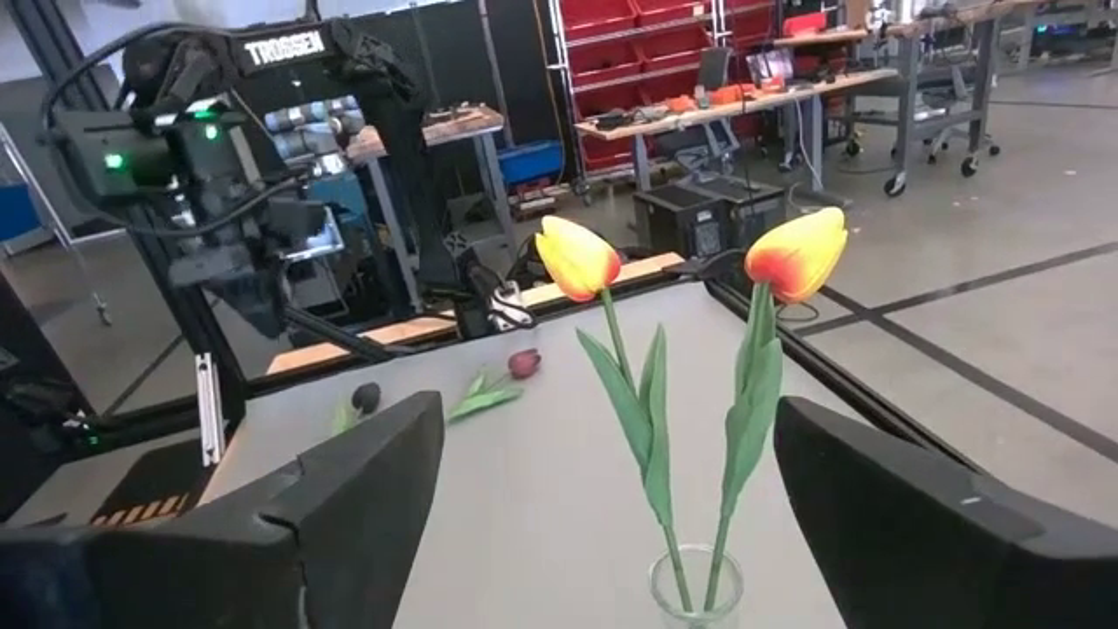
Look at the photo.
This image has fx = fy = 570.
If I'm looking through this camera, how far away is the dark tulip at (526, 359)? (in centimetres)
75.8 centimetres.
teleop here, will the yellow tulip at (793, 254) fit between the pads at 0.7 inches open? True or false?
False.
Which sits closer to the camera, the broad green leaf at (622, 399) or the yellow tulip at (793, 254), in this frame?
The yellow tulip.
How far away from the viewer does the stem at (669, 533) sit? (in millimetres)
295 millimetres.
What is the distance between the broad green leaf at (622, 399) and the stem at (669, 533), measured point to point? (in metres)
0.077 metres.
